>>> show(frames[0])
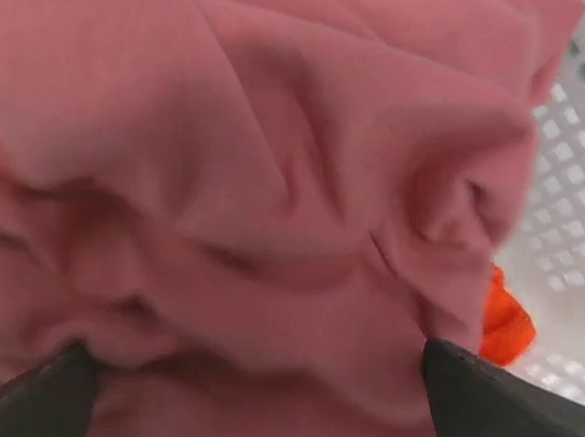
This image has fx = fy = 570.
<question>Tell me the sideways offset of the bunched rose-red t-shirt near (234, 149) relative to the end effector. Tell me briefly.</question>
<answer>Just about 0.2 inches to the left.</answer>
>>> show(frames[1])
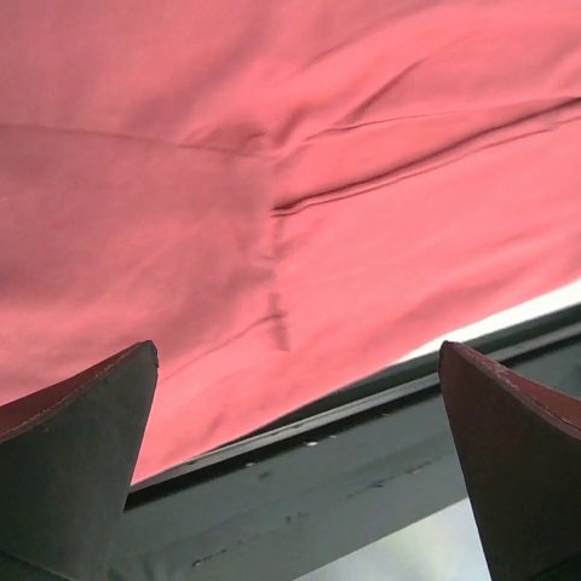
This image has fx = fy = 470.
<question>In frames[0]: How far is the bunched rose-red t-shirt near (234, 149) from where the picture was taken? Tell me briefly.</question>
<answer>Close to 4.6 inches.</answer>
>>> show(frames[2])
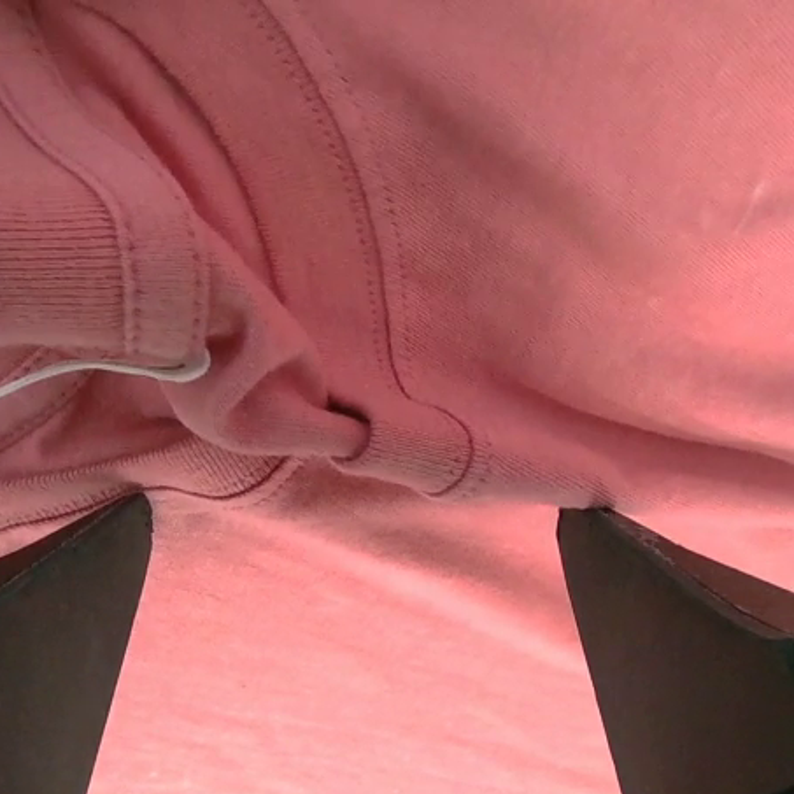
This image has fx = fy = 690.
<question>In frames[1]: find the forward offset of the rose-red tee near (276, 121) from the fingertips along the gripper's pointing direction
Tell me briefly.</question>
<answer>Around 3.7 inches to go.</answer>
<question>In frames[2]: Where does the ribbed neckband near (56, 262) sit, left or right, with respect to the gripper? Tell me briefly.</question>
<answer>My answer: left.</answer>
